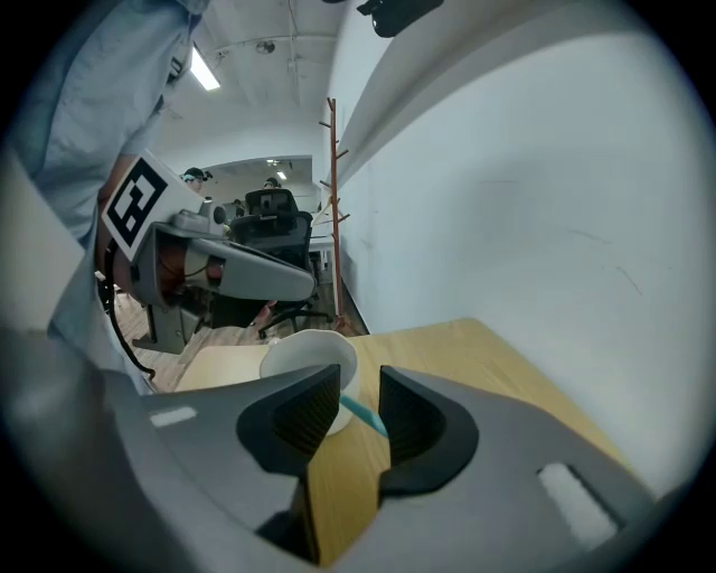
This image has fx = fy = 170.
Depth reading at the spot at pixel <308, 260>?
I'd estimate 120.4 cm.
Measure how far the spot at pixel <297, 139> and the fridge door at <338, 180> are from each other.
I can't tell, because I don't see any fridge door.
Where in the image can you see the cup?
<309, 356>
